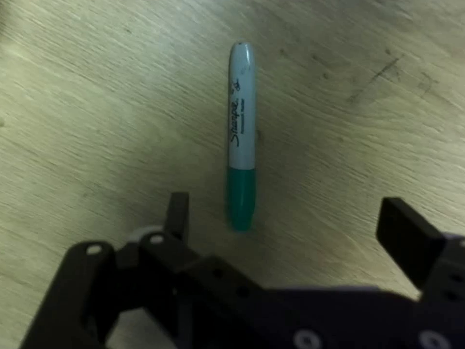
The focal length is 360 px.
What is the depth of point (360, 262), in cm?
31.0
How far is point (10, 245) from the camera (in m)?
0.274
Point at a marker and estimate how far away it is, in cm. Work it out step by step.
Position in the image: (241, 136)
Endpoints: (240, 42), (240, 230)
Span in pixels = 230 - 42 = 188 px
Physical span: about 14.0 cm
Distance from the camera = focal length * physical span / span in pixels = 360 * 14.0 / 188 = 26.8 cm
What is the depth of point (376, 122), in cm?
27.3
